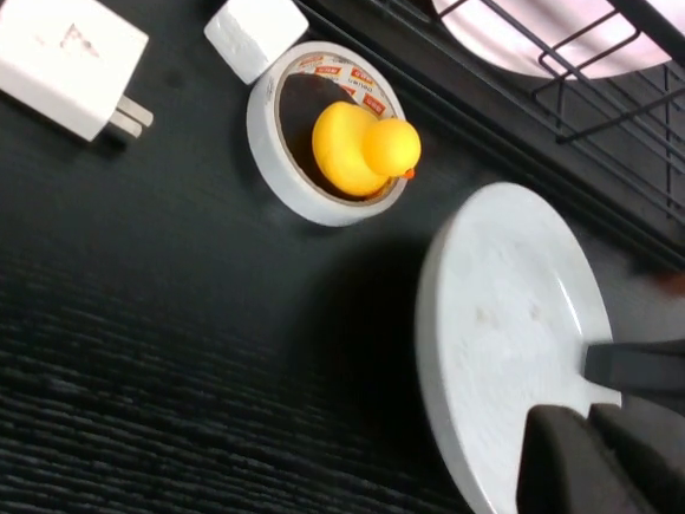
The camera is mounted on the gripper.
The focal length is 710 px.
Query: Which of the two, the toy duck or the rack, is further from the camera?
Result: the rack
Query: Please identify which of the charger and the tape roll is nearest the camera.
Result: the charger
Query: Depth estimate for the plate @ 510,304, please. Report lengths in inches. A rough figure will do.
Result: roughly 17 in
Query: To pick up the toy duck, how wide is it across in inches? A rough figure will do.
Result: roughly 2 in
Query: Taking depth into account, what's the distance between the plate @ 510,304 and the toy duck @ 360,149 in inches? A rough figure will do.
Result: roughly 6 in
